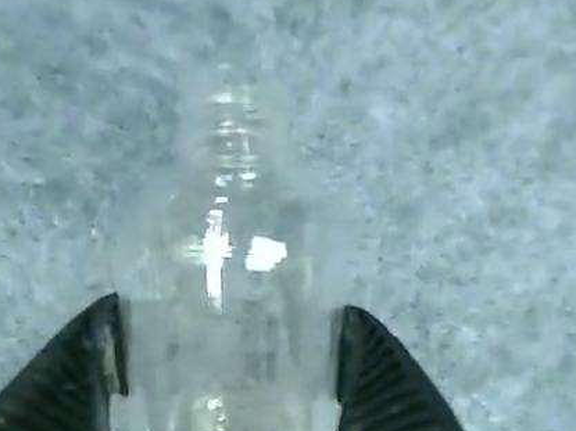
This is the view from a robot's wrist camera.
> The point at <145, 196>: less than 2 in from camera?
no
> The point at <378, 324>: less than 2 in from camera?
no
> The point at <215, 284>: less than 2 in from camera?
no
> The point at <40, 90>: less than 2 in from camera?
no
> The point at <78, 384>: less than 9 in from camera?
yes
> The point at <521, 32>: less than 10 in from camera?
yes
